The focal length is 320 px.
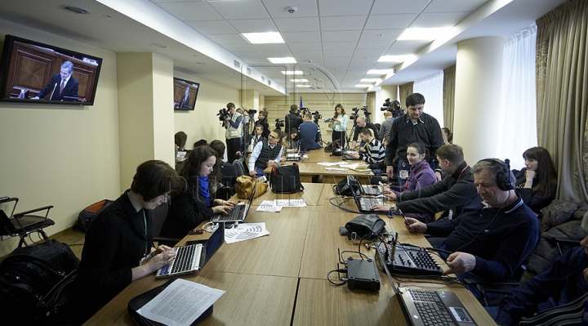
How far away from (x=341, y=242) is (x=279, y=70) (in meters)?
7.08

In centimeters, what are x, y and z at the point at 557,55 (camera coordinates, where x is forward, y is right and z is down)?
(323, 267, -109)

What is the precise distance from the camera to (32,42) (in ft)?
10.1

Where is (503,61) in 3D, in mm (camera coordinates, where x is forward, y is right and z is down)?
(4430, 2911, -1407)

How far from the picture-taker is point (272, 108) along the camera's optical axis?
46.5ft

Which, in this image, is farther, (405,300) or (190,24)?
(190,24)

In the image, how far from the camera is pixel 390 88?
33.4ft

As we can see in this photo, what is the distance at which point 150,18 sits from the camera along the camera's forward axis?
11.2 ft

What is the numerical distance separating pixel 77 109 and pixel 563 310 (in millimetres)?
4721

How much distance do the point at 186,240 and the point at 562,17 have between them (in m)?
3.98

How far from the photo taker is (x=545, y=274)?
1425mm

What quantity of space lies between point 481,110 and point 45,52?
5254 mm

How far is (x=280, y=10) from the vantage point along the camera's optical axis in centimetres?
368

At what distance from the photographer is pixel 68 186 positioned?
3.82 meters

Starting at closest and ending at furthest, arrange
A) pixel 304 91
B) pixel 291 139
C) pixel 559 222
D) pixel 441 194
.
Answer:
pixel 441 194 < pixel 559 222 < pixel 291 139 < pixel 304 91

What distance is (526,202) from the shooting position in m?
3.28

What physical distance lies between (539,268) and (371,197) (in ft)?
4.88

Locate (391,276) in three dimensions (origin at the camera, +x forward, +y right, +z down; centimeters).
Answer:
(135, 41, 48)

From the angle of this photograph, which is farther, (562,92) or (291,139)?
(291,139)

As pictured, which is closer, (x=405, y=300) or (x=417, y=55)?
(x=405, y=300)

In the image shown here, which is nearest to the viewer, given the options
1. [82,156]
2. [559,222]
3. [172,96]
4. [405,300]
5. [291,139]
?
[405,300]

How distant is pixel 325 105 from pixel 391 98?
413cm

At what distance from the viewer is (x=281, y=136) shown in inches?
179
